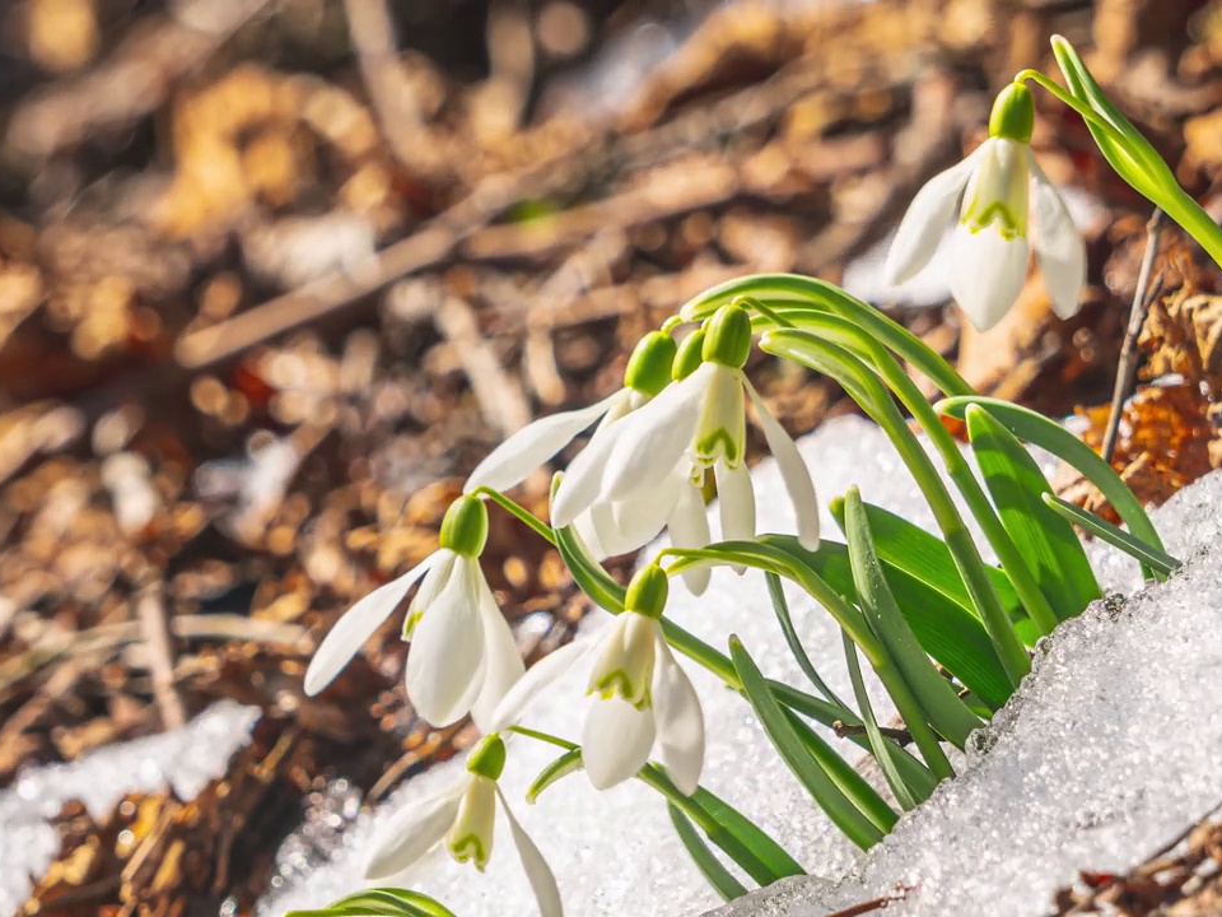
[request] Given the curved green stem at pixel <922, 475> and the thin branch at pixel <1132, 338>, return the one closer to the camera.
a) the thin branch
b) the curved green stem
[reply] b
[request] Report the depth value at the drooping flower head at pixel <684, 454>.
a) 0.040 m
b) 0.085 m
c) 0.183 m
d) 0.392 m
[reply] d
